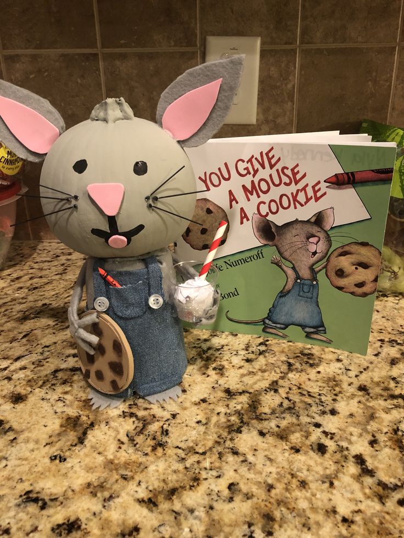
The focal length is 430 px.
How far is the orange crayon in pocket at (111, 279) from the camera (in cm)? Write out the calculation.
Edge pixels: (98, 267), (120, 287)
True size: about 3.8 cm
Size in pixels = sqrt((120 - 98)^2 + (287 - 267)^2) = 30 px
Depth = focal length * true size / size in pixels = 430 * 3.8 / 30 = 54.5 cm
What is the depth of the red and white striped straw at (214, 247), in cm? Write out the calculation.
Edge pixels: (225, 221), (201, 278)
True size: about 8.3 cm
Size in pixels = sqrt((225 - 201)^2 + (278 - 221)^2) = 62 px
Depth = focal length * true size / size in pixels = 430 * 8.3 / 62 = 57.6 cm
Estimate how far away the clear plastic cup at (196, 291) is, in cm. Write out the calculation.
Edge pixels: (193, 261), (192, 324)
True size: about 8.2 cm
Size in pixels = sqrt((193 - 192)^2 + (324 - 261)^2) = 63 px
Depth = focal length * true size / size in pixels = 430 * 8.2 / 63 = 56.0 cm
